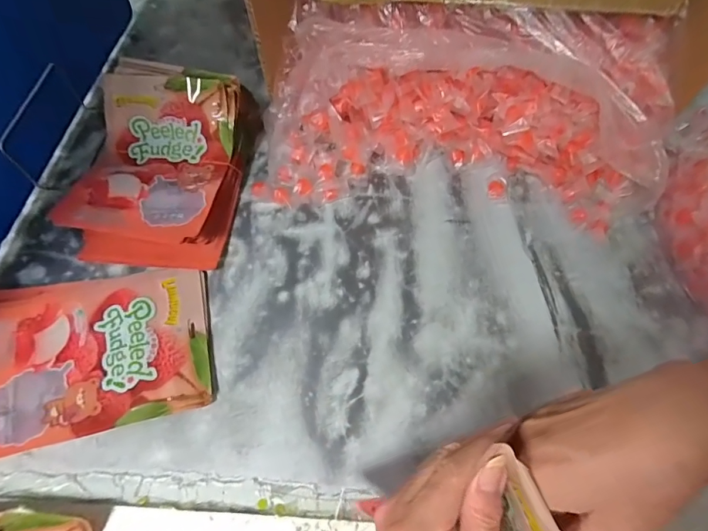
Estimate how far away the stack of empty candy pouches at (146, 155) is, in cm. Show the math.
Opposite edges: (150, 61), (150, 267)
Actual size ≈ 24.7 cm
Apparent size = 267 - 61 = 206 px
Focal length ≈ 410 px
Distance from the camera = focal length · actual size / apparent size = 410 · 24.7 / 206 = 49.2 cm
